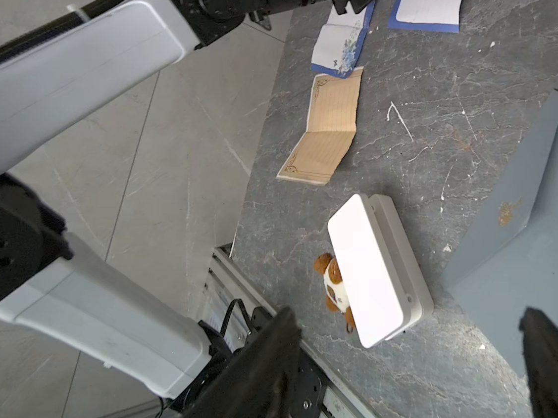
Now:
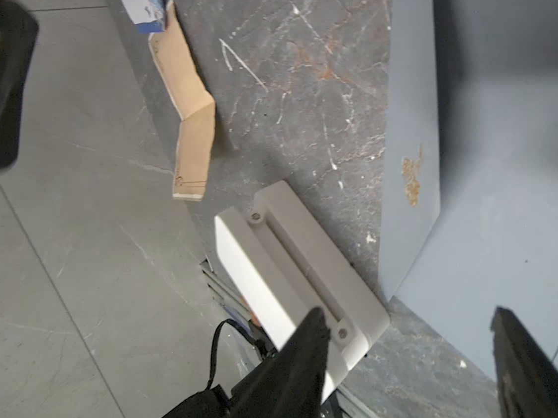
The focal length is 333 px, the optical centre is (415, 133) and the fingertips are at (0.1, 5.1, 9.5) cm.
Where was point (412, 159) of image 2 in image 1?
[510, 203]
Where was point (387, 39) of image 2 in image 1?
[515, 146]
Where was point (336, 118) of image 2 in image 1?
[460, 171]
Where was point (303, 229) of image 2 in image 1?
[397, 230]
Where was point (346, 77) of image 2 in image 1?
[479, 154]
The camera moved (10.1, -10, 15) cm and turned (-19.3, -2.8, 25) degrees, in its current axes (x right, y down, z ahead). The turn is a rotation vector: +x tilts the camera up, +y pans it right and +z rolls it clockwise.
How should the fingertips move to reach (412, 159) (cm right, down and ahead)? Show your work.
Same point in image 1: (510, 203)
Lens distortion: small
With the camera's turn undone = (510, 203) rotated by (19.3, 2.8, -25) degrees = (525, 42)
Parallax in y = 42 - 159 = -117 px
Pixels from centre = 42 - 133 = -91 px
Depth = (focal length * move down - pixels from centre * move ahead) / parallax = (333 * (-10) - (-91) * 15) / (-117) = (-3330 - (-1365)) / (-117) = -1965 / (-117) = 16.8 cm
Right of the camera = (x - centre x) * depth / focal length = (412 - 415) * 16.8 / 333 = -0.2 cm
Down from the camera = (y - centre y) * depth / focal length = (159 - 133) * 16.8 / 333 = 1.3 cm
Offset = (right, down, depth) - fingertips = (-0.2, 1.3, 16.8) - (0.1, 5.1, 9.5) = (-0.3, -3.8, 7.3) cm
Between the fingers? no
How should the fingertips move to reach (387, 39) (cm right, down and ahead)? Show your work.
Same point in image 1: (515, 146)
Lens distortion: small
With the camera's turn undone = (515, 146) rotated by (19.3, 2.8, -25) degrees = (510, -19)
Parallax in x = 510 - 387 = 123 px
Pixels from centre = 510 - 415 = 95 px
Depth = (focal length * move right - pixels from centre * move ahead) / parallax = (333 * 10.1 - 95 * 15) / 123 = (3363.3 - 1425) / 123 = 1938.3 / 123 = 15.8 cm
Right of the camera ≈ -1.3 cm
Down from the camera ≈ -4.1 cm
Offset = (right, down, depth) - fingertips = (-1.3, -4.1, 15.8) - (0.1, 5.1, 9.5) = (-1.4, -9.2, 6.3) cm
Between the fingers? no
